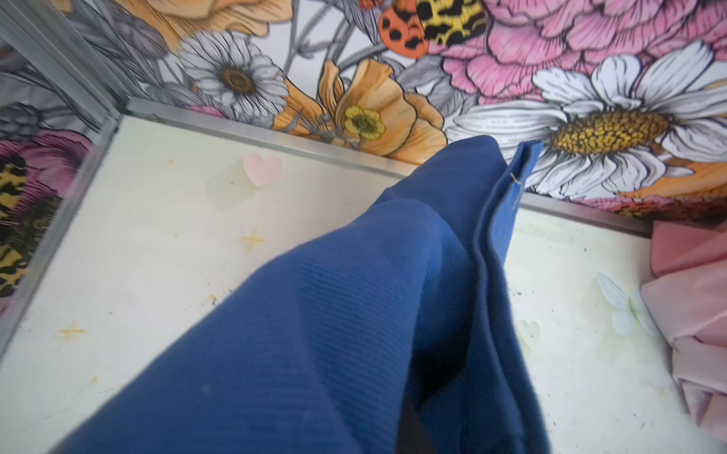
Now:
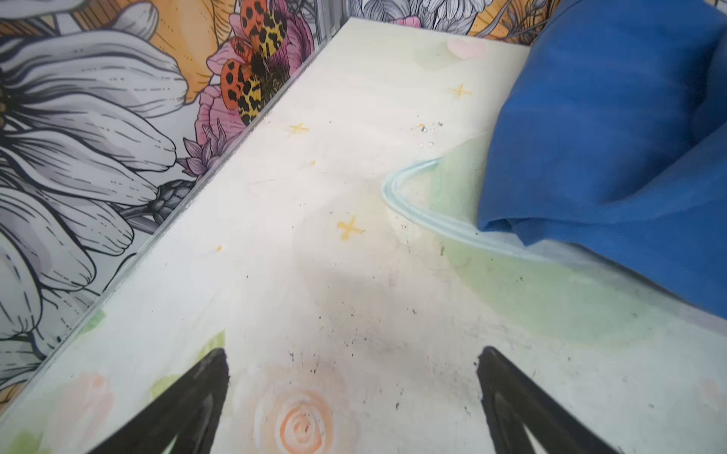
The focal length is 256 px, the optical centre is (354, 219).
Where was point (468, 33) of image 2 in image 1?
[273, 127]
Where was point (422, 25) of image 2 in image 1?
[222, 114]
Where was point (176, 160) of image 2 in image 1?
out of view
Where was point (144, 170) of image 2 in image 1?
out of view
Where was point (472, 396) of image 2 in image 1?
out of view
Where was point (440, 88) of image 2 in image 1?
[233, 237]
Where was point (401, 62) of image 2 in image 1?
[191, 200]
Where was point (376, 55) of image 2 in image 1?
[161, 188]
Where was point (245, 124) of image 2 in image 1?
[9, 294]
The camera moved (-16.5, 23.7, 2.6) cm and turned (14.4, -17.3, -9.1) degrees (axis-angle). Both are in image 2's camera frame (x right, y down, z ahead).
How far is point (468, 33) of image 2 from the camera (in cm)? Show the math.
Match in image 1: (273, 127)
Lens distortion: small, but non-square pixels can throw off triangulation
Estimated depth: about 40.1 cm
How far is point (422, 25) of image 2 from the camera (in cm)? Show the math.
Match in image 1: (222, 114)
Lens distortion: small, but non-square pixels can throw off triangulation
Estimated depth: about 42.0 cm
